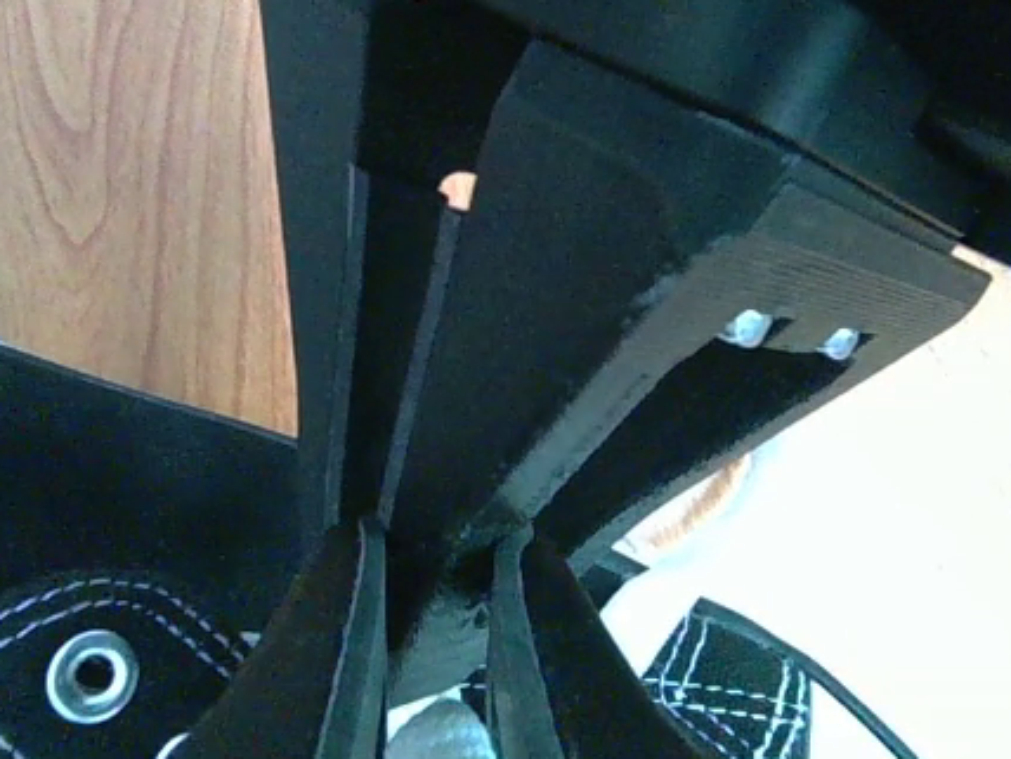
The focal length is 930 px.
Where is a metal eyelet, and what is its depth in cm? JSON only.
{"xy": [93, 670], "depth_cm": 11.3}
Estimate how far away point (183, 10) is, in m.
0.22
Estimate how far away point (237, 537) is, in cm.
14.7
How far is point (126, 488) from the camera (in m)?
0.15
